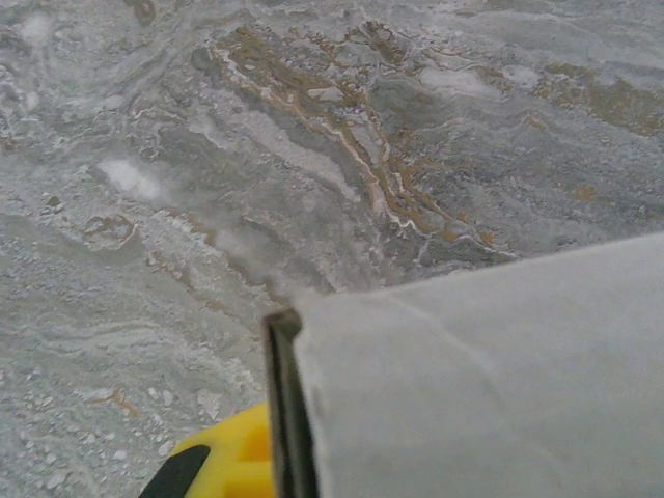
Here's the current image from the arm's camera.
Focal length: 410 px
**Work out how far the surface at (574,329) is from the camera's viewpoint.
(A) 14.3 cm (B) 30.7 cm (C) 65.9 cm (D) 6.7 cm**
(A)

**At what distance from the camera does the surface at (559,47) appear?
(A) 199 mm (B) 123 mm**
(A)

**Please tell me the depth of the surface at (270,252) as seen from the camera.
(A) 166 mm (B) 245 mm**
(A)

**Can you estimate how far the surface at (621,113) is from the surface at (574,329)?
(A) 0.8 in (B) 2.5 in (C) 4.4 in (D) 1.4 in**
(C)

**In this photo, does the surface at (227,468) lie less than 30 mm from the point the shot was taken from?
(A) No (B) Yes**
(A)

